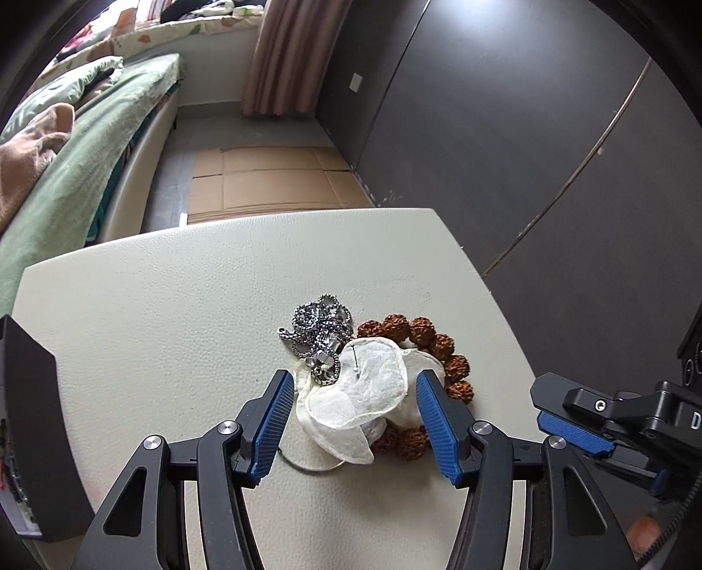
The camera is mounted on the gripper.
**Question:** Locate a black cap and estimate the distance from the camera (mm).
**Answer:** I can't find the black cap in this picture.

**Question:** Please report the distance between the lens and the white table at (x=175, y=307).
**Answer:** That's 145 mm.

